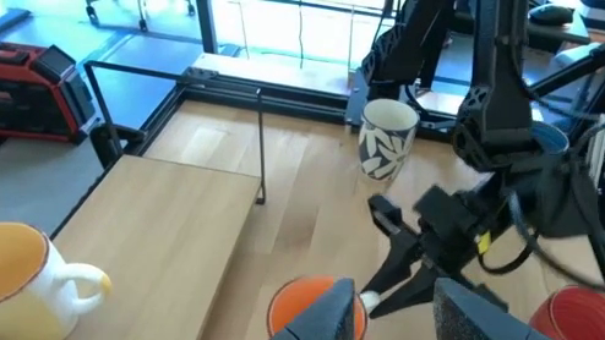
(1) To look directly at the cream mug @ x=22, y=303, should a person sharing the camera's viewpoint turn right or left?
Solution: left
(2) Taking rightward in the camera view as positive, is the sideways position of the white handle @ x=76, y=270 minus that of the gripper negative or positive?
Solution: negative
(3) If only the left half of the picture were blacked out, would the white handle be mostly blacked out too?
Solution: yes
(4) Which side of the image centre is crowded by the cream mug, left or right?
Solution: left
